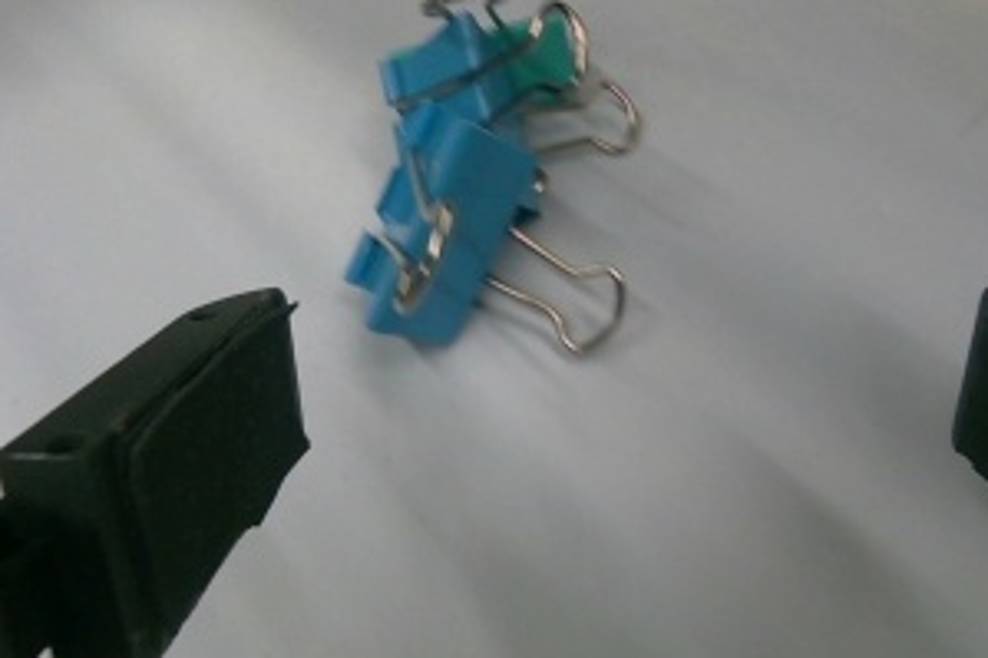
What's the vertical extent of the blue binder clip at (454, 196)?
Roughly 0.028 m

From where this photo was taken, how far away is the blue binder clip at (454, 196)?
Roughly 0.140 m

